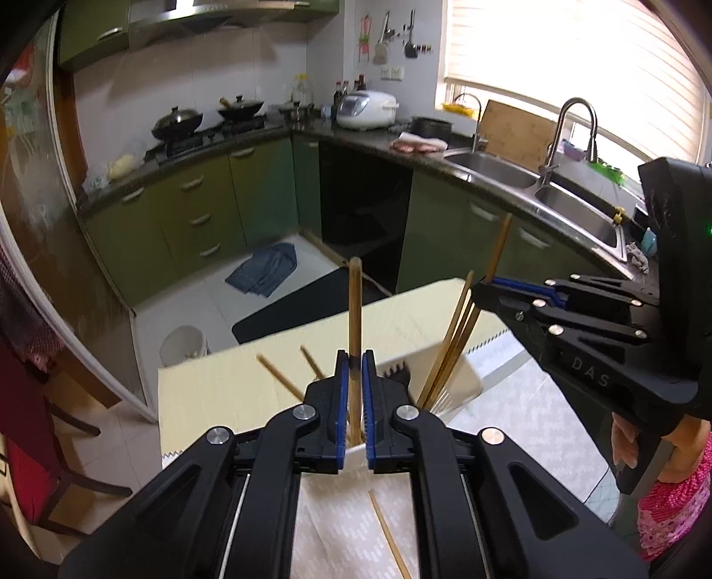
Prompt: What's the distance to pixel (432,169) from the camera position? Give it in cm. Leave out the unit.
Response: 84.1

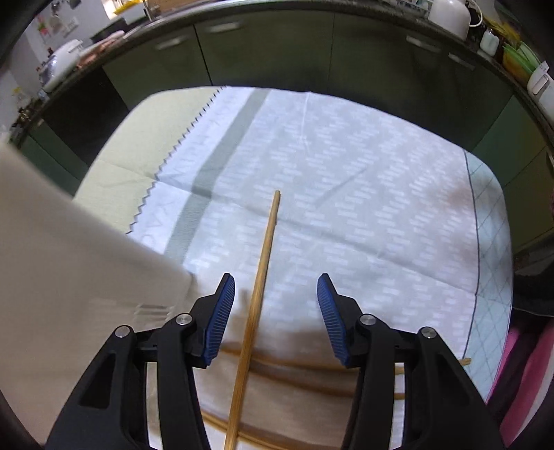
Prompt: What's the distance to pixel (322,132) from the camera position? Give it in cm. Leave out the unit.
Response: 19.9

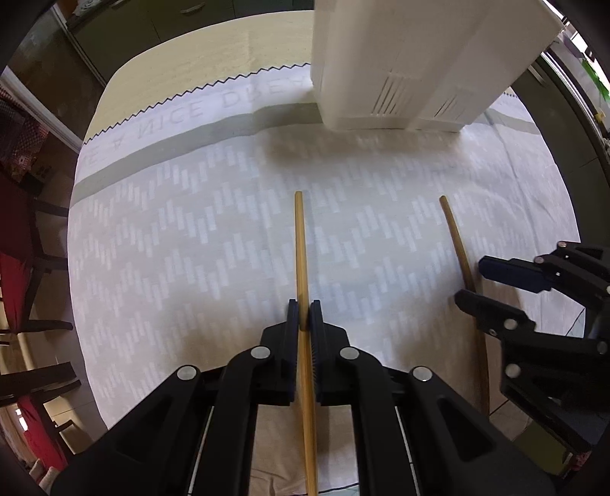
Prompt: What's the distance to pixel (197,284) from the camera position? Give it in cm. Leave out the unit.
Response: 12.9

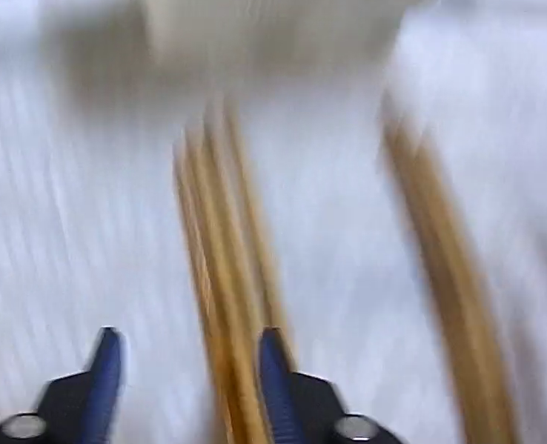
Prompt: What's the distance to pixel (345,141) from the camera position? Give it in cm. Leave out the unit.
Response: 19.5

